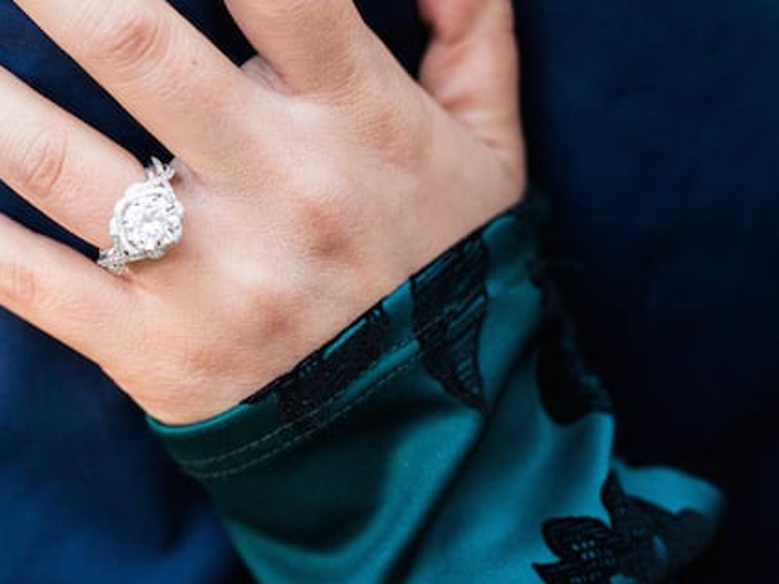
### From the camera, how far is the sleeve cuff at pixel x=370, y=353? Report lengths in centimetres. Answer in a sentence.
Looking through the camera, the sleeve cuff at pixel x=370, y=353 is about 35.2 centimetres away.

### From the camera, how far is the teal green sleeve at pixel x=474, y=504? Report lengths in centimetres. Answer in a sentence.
Looking through the camera, the teal green sleeve at pixel x=474, y=504 is about 36.2 centimetres away.

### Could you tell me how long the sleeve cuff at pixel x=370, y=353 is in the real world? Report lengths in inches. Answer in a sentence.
The actual length of the sleeve cuff at pixel x=370, y=353 is close to 2.9 inches.

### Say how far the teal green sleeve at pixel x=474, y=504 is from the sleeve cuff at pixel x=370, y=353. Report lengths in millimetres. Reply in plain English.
Straight-line distance, the teal green sleeve at pixel x=474, y=504 to the sleeve cuff at pixel x=370, y=353: 35 millimetres.

